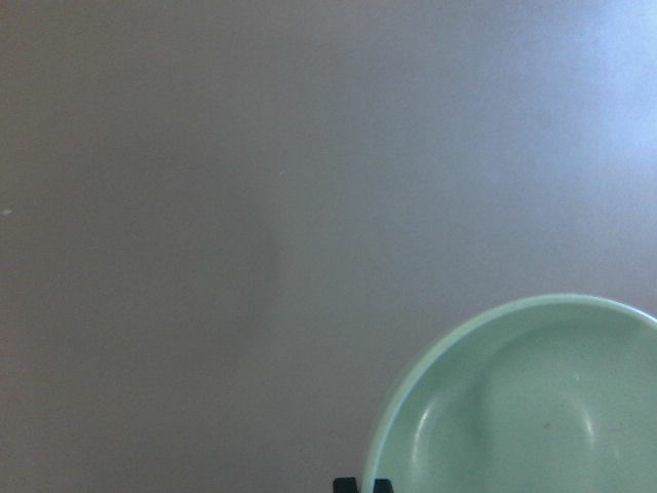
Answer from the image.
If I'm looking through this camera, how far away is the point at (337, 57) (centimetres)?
About 29.8 centimetres
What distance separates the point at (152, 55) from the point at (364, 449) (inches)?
About 10.4 inches
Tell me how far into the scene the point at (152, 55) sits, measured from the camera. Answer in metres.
About 0.251 metres
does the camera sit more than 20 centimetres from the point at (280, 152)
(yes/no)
Yes
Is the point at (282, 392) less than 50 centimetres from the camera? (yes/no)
Yes
